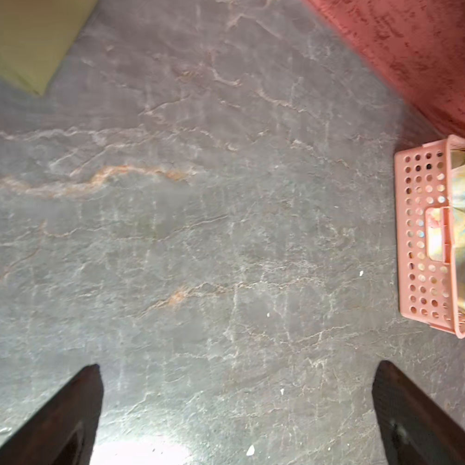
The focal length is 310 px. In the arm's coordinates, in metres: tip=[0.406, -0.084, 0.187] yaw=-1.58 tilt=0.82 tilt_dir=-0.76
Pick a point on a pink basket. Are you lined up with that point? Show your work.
Pink basket: at (427, 278)
Spot straight below the gripper: (100, 292)
Offset right in the picture ≈ 0.421 m
Offset up in the picture ≈ -0.018 m (measured parallel to the ground, though from here the point appears above the landing spot)
Picture right, in the arm's axes = (cos(yaw), sin(yaw)) = (cos(-1.58), sin(-1.58)) = (-0.009, -1.000)
Picture up, in the arm's axes = (-sin(yaw), cos(yaw)) = (1.000, -0.009)
Move = offset right × picture right + offset up × picture up = 0.421 × (-0.009, -1.000) + (-0.018) × (1.000, -0.009) = (-0.022, -0.421) m
New position = tip + move = (0.406, -0.084) + (-0.022, -0.421) = (0.384, -0.505) m
Distance to move = √((-0.022)² + (-0.421)²) = 0.422 m
Lined up (within 0.02 m)? 0.422 ≥ 0.02, so no
